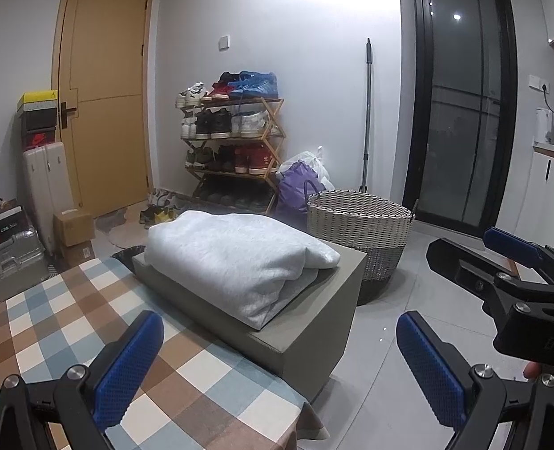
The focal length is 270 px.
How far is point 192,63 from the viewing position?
177.1cm

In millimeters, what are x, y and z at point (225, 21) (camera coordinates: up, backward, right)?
(1388, -1489, -351)

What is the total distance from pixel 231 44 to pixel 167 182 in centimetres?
130.3

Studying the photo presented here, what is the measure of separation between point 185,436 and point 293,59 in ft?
5.12

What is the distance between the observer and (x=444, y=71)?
1140 millimetres

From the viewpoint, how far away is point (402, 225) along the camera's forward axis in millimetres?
891

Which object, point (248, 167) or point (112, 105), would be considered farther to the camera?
point (112, 105)

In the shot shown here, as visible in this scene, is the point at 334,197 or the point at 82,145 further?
the point at 82,145

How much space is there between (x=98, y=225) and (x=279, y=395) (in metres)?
2.12

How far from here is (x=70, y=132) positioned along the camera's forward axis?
160.1 centimetres

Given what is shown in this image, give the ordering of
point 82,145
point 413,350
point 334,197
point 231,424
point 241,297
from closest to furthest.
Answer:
point 413,350 → point 231,424 → point 241,297 → point 334,197 → point 82,145

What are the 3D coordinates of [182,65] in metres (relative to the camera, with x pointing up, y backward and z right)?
(1.266, -1.845, -0.749)

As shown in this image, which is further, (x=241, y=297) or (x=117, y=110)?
(x=117, y=110)

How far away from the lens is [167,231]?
38.0 cm

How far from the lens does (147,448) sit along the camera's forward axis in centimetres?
16.2

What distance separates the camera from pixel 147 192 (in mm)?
2293

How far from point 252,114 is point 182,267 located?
1.09 m

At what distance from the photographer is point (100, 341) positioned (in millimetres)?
289

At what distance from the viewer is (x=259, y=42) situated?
4.568 ft

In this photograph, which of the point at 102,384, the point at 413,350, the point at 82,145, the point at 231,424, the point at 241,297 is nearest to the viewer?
the point at 102,384

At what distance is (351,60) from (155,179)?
1923 mm

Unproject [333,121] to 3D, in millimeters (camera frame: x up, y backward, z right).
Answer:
(509, -1273, 276)

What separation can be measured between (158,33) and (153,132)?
3.216ft
